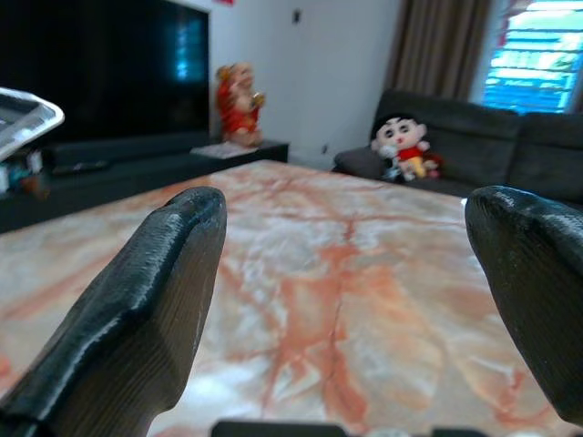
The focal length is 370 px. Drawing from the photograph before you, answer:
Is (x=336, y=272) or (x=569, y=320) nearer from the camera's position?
(x=569, y=320)

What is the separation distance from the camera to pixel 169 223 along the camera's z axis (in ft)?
0.229

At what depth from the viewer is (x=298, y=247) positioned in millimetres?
466

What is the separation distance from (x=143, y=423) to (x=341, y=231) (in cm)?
47.1

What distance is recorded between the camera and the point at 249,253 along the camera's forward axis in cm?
43.9

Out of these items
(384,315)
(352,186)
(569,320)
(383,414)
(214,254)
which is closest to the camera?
(569,320)

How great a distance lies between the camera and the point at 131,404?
6.2 cm

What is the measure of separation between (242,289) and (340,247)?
0.161m

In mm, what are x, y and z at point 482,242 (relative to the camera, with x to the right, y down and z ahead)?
(49, 8, 95)

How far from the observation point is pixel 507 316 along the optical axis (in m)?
0.086

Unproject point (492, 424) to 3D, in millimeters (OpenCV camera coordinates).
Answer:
(131, 139, 240)

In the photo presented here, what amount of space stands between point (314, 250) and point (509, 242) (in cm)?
38.4

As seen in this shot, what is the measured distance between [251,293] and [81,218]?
0.961ft

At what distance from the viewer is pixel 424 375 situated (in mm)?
275

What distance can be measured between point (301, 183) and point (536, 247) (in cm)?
69.6

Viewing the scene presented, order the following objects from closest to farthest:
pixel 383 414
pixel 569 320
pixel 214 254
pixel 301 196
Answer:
pixel 569 320
pixel 214 254
pixel 383 414
pixel 301 196

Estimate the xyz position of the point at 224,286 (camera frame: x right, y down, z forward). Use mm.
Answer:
(-67, 74, 369)

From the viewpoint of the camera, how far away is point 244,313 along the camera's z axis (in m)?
0.329

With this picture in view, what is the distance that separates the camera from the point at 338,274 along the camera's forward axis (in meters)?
0.409

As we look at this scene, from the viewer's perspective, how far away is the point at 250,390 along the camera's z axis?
250 mm

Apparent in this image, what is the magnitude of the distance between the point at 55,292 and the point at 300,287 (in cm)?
23.0

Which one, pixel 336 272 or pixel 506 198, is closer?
pixel 506 198
